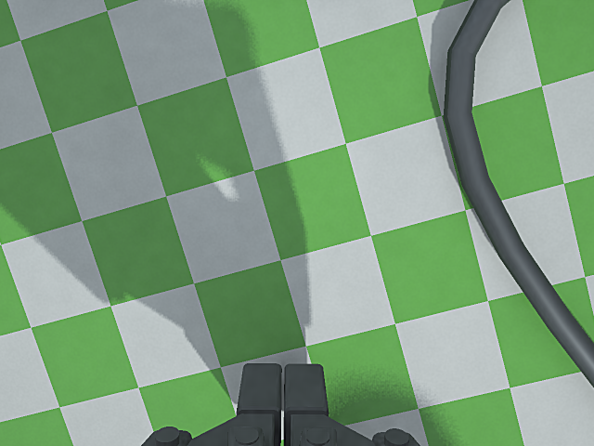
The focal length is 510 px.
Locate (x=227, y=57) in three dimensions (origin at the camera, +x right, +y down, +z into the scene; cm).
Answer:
(-1.7, -4.0, 12.1)

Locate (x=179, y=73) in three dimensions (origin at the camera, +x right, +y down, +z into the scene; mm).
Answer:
(-29, -36, 123)

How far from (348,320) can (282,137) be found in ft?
0.160

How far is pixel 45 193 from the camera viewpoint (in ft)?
0.423

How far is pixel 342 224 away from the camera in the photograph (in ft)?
0.410

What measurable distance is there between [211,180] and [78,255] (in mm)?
41

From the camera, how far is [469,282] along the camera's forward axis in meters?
0.125

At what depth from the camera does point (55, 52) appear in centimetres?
12.4

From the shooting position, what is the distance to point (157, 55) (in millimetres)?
122

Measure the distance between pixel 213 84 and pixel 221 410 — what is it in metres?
0.084

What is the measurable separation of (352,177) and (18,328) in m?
0.097

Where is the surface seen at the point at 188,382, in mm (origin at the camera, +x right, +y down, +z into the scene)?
(-29, 42, 134)

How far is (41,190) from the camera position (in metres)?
0.129

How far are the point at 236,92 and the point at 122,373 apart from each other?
8.0 cm

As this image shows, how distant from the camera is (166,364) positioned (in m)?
0.133

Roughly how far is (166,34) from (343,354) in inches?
3.56

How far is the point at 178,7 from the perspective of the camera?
0.120 meters

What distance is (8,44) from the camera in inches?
4.90
